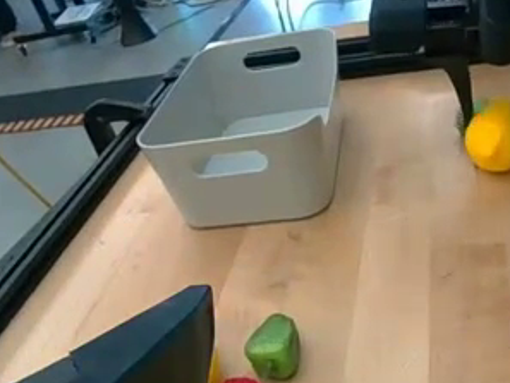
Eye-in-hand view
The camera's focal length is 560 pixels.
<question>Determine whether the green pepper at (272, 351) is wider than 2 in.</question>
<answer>Nope</answer>
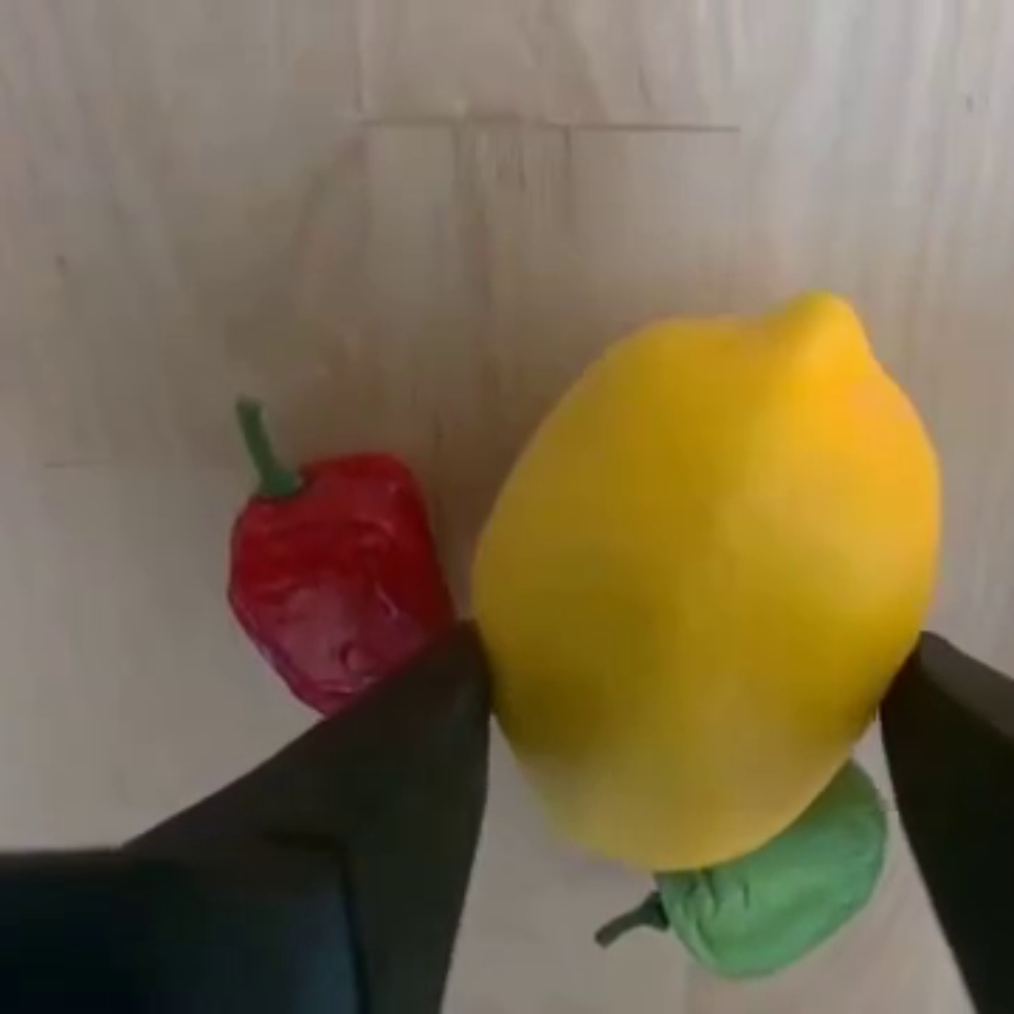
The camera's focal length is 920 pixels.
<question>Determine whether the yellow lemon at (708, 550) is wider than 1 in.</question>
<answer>Yep</answer>
